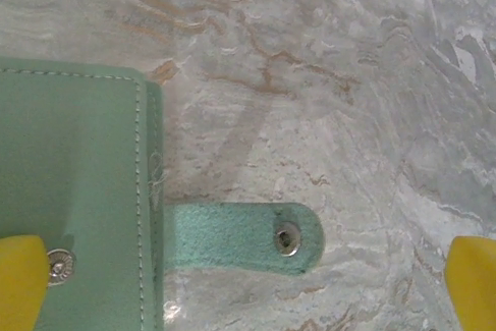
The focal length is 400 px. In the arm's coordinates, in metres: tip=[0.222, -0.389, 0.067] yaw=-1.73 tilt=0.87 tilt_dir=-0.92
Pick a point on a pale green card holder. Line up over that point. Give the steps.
Pale green card holder: at (39, 148)
Spot straight below the gripper: (161, 234)
Offset right in the picture ≈ -0.038 m
Offset up in the picture ≈ 0.025 m
Picture right, in the arm's axes = (cos(yaw), sin(yaw)) = (cos(-1.73), sin(-1.73)) = (-0.159, -0.987)
Picture up, in the arm's axes = (-sin(yaw), cos(yaw)) = (0.987, -0.159)
Move = offset right · picture right + offset up · picture up = -0.038 · (-0.159, -0.987) + 0.025 · (0.987, -0.159) = (0.031, 0.034) m
Goal = tip + move = (0.222, -0.389) + (0.031, 0.034) = (0.253, -0.355) m
Distance to move = √(0.031² + 0.034²) = 0.046 m
Lined up already (within 0.02 m)? 0.046 ≥ 0.02, so no
